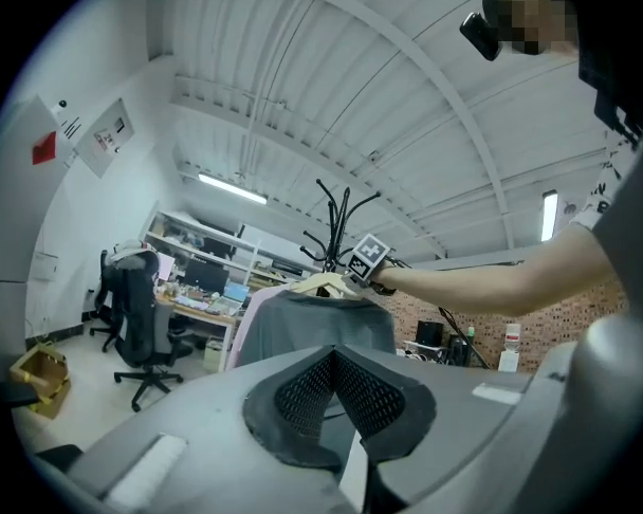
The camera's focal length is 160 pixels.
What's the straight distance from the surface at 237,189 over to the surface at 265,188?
0.67 m

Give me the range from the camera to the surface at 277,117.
1.45 m

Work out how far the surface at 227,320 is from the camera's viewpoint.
1.53 m

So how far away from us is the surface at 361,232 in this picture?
3.51 m

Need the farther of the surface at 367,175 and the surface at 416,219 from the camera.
The surface at 416,219

